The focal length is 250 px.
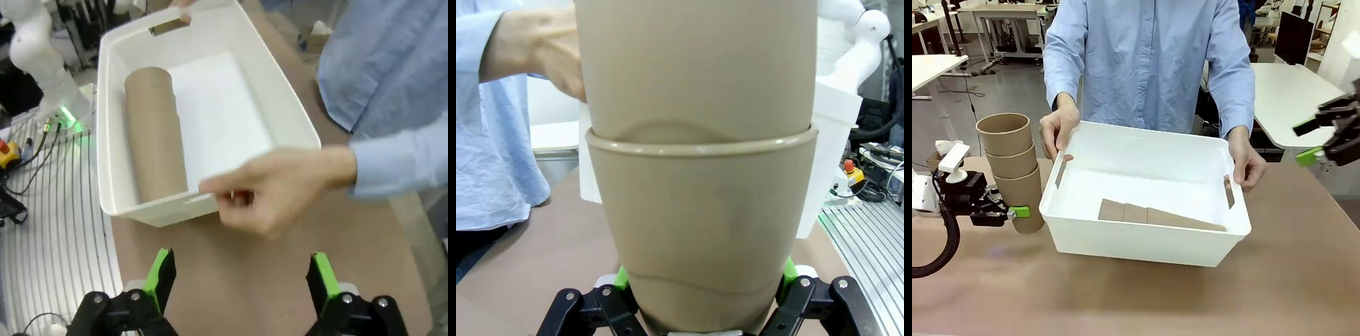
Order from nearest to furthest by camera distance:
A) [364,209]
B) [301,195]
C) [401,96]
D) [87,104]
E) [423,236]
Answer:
[301,195] → [401,96] → [364,209] → [87,104] → [423,236]

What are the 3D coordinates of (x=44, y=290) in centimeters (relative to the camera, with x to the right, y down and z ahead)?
(-49.6, 31.9, 52.0)

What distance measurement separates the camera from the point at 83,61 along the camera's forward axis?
192.2 cm

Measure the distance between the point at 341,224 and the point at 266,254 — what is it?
0.170 m

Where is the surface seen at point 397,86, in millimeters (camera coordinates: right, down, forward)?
(344, -175, 400)

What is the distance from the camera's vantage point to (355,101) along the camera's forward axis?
51.7cm

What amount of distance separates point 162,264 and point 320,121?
1.913 feet

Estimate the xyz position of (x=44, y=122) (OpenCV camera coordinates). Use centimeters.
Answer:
(-61.4, -18.0, 69.4)

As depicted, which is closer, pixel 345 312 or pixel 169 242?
pixel 345 312

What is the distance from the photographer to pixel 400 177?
0.769 feet

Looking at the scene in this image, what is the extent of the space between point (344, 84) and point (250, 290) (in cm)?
48.9

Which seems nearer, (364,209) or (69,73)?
(364,209)

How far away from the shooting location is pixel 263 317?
39.5 centimetres

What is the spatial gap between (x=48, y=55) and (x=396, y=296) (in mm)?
1038

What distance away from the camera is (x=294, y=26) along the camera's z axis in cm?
236.9

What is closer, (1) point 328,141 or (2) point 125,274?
(2) point 125,274

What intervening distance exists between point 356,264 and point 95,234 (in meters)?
0.628

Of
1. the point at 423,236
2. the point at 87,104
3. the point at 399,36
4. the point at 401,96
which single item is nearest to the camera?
the point at 399,36

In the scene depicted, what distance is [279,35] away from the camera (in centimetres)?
77.7

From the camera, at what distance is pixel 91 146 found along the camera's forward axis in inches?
28.55

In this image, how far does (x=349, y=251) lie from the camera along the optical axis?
0.447 metres

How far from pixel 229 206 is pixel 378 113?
426 millimetres

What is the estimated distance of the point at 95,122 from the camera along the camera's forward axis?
761mm
